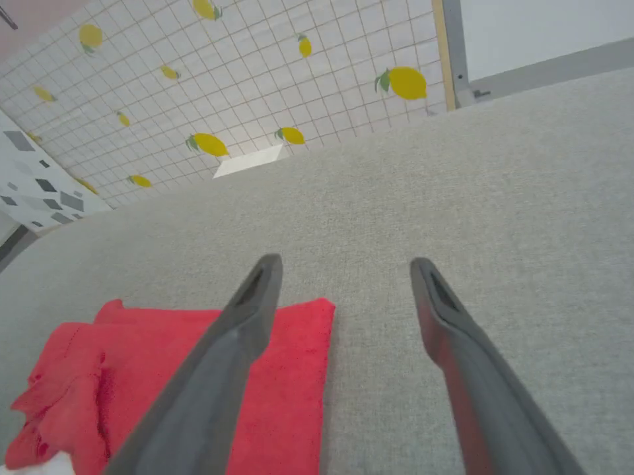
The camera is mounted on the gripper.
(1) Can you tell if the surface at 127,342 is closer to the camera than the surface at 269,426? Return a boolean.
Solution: False
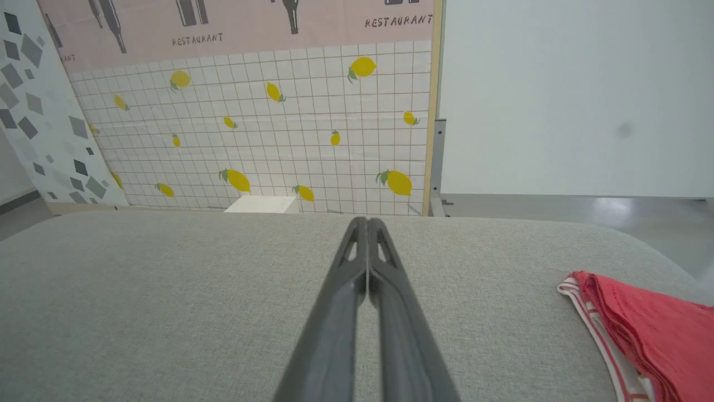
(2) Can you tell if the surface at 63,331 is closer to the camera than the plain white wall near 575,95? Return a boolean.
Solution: True
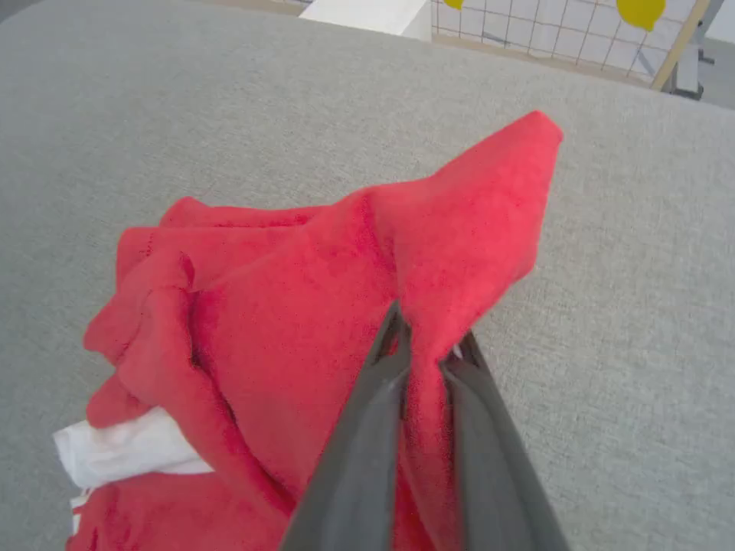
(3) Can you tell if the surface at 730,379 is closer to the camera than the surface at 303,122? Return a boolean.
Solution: True
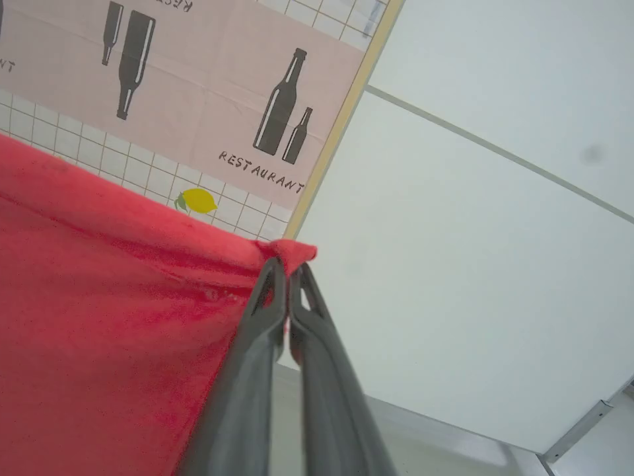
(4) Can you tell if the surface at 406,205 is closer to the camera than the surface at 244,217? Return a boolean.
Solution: False
